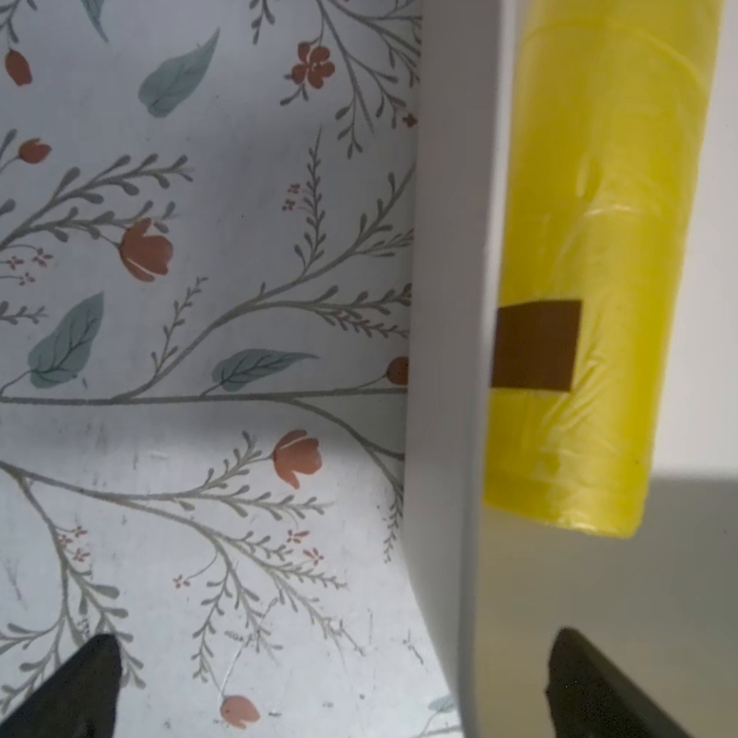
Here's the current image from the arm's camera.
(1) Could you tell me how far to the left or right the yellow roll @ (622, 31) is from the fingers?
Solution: right by 2.6 inches
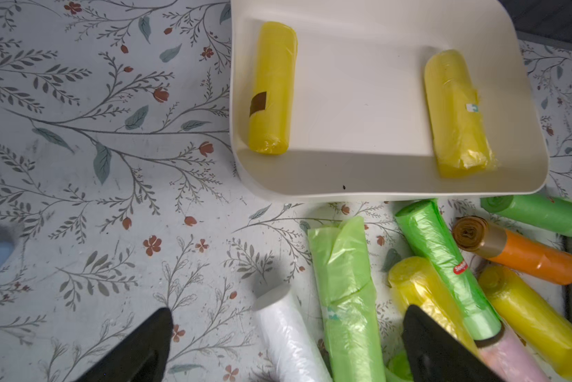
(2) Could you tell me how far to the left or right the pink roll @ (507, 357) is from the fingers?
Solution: right by 8.9 inches
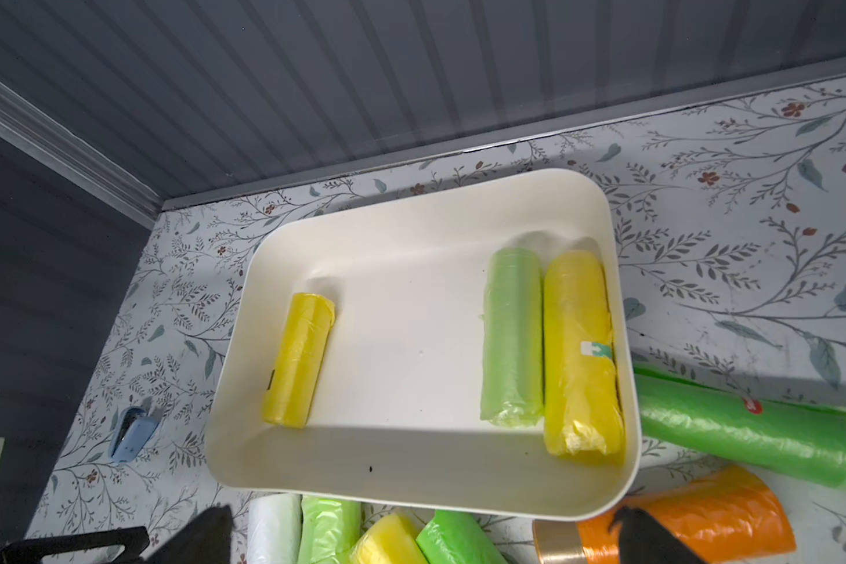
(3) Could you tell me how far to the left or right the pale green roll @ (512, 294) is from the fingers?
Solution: right by 2.8 inches
